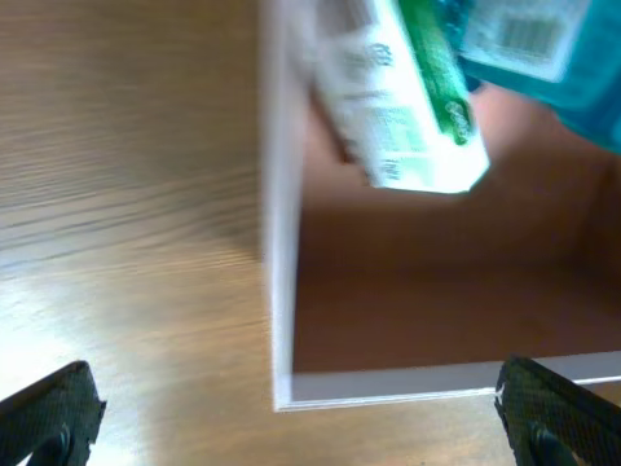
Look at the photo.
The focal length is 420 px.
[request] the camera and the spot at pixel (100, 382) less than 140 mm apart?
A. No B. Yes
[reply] A.
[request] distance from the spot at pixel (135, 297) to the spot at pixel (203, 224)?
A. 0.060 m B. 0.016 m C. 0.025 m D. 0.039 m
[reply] A.
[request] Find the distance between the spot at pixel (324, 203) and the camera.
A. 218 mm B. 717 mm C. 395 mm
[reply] A.
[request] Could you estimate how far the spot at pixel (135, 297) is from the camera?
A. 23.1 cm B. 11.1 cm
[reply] A.
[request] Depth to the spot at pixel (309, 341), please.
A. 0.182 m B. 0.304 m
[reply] A.
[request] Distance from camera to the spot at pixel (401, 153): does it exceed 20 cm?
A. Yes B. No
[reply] B.
